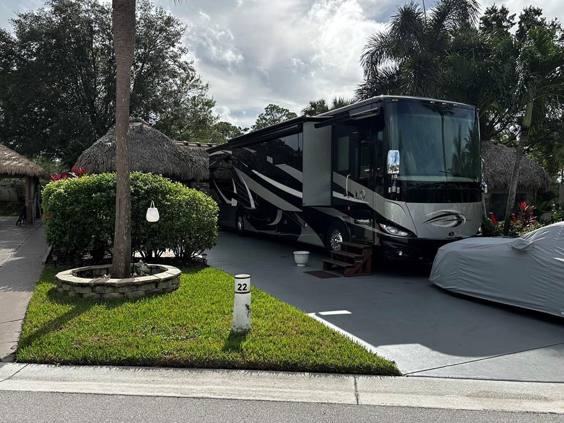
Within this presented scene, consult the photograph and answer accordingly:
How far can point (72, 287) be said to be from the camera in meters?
6.71

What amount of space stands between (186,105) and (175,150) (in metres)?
11.7

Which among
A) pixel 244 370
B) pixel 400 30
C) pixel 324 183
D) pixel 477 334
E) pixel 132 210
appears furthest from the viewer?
pixel 400 30

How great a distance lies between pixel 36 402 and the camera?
150 inches

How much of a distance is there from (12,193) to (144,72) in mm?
12419

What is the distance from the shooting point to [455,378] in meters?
4.27

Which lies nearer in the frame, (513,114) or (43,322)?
(43,322)

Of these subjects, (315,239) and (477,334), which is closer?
(477,334)

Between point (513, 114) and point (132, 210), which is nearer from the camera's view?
point (132, 210)

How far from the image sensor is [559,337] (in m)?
5.40

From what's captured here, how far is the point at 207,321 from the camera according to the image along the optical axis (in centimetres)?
560

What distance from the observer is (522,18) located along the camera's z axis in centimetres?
2771

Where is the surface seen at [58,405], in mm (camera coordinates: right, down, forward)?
(-1798, 1560, 3766)

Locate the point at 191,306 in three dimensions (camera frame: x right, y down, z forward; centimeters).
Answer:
(-122, 128, 625)

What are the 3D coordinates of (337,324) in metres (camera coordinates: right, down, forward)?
(0.70, 1.43, 5.88)

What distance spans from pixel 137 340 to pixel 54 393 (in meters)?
1.08

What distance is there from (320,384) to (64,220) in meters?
6.49

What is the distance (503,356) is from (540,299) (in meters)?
1.60

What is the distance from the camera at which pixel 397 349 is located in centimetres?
500

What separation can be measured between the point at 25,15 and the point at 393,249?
24957 mm

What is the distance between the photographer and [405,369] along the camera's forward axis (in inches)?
177

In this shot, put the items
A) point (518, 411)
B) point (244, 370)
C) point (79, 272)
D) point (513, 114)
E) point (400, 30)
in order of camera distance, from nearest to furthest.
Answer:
point (518, 411) < point (244, 370) < point (79, 272) < point (513, 114) < point (400, 30)

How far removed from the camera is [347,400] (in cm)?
386
